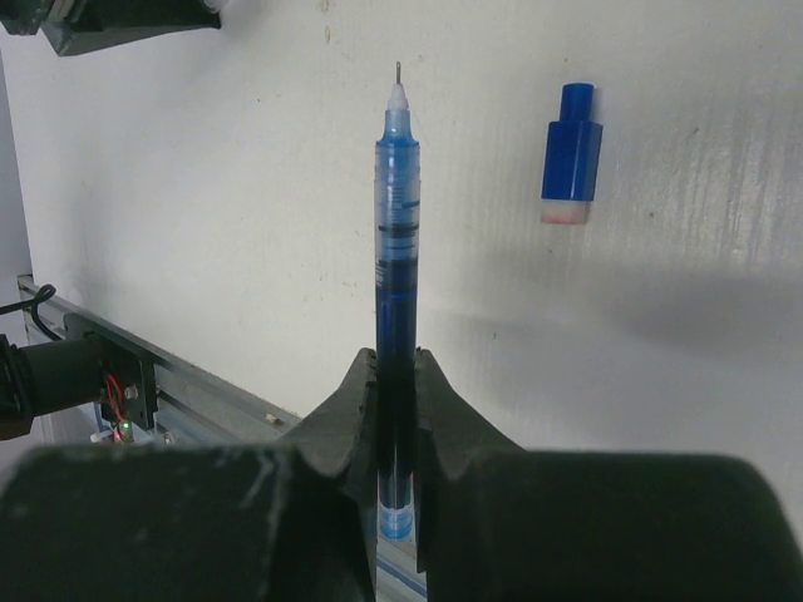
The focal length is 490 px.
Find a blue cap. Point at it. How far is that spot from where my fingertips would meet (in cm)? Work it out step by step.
Where the fingertips would meet: pixel (398, 362), depth: about 14.9 cm
Blue cap: pixel (575, 137), depth: about 14.0 cm
Forward = object depth - fingertip depth = 14.0 - 14.9 = -0.9 cm
Right of the fingertips: about 5.1 cm
Down from the fingertips: about -6.6 cm
Distance = sqrt(forward^2 + right^2 + down^2) = sqrt((-0.9)^2 + 5.1^2 + (-6.6)^2) = 8.4 cm
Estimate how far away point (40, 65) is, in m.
0.462
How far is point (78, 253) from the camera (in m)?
0.474
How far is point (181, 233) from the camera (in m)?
0.328
